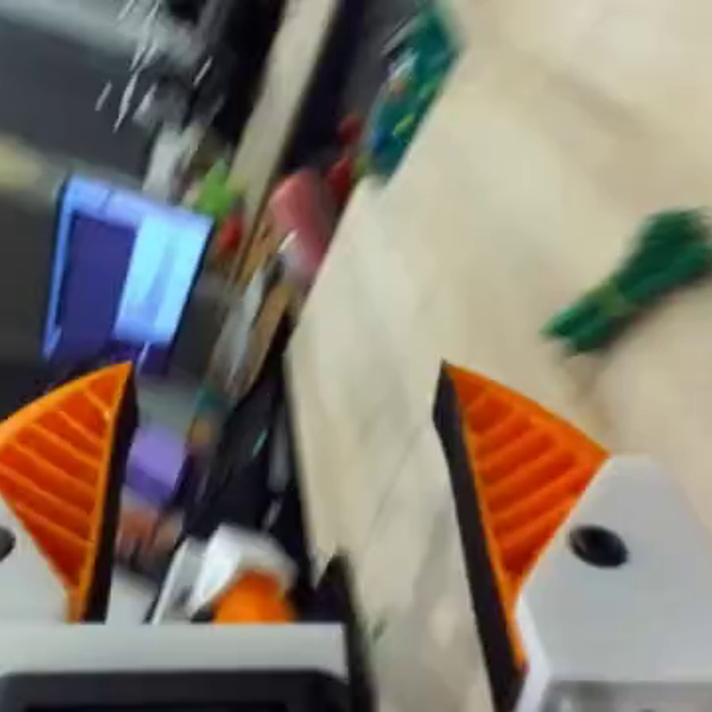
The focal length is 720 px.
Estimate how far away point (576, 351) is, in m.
0.41
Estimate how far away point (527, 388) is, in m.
0.46
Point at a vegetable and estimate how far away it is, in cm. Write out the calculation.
Position in the image: (635, 279)
Edge pixels: (548, 335), (711, 227)
Span in the image = sqrt((711 - 548)^2 + (335 - 227)^2) = 196 px
Real span: about 9.9 cm
Depth = focal length * real span / span in the image = 720 * 9.9 / 196 = 36.4 cm
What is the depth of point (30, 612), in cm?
10.2
